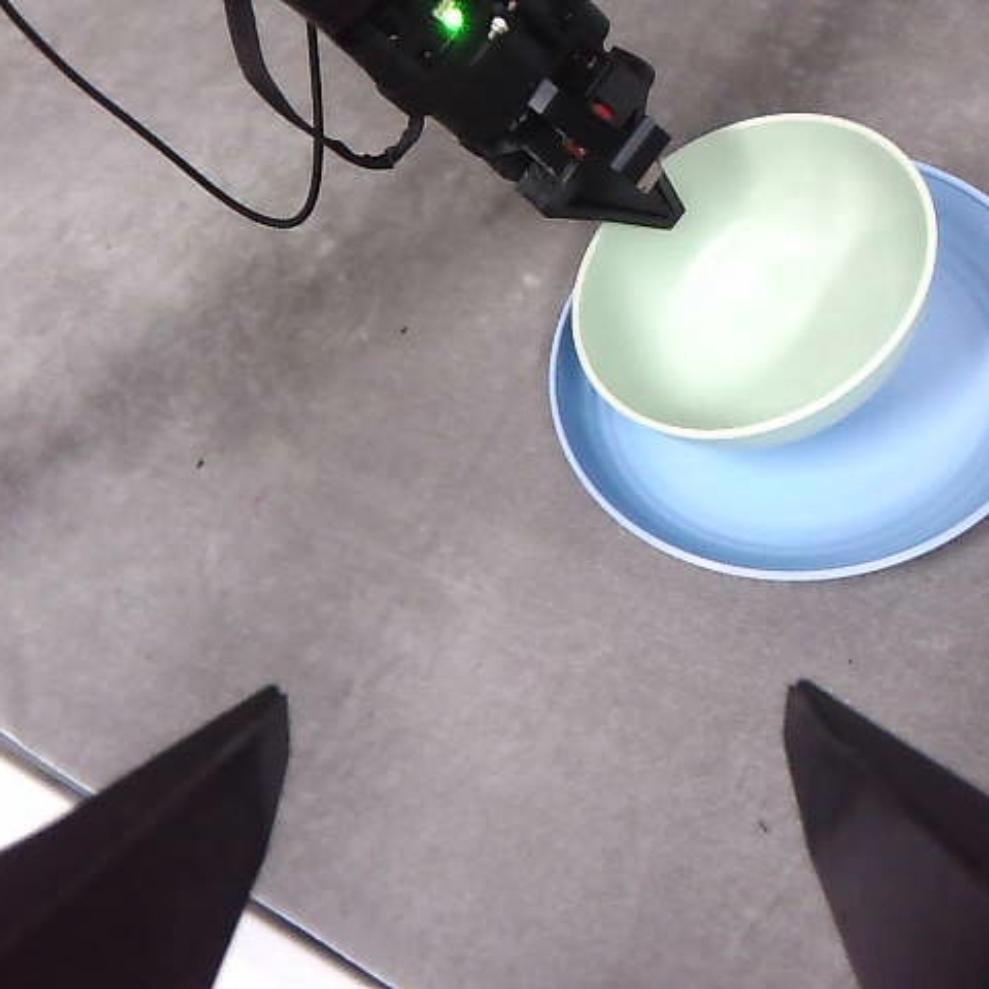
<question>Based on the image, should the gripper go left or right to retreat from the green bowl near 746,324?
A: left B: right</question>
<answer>A</answer>
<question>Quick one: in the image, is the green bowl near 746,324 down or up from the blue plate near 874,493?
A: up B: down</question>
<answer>A</answer>
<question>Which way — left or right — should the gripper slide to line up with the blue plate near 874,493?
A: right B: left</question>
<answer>A</answer>
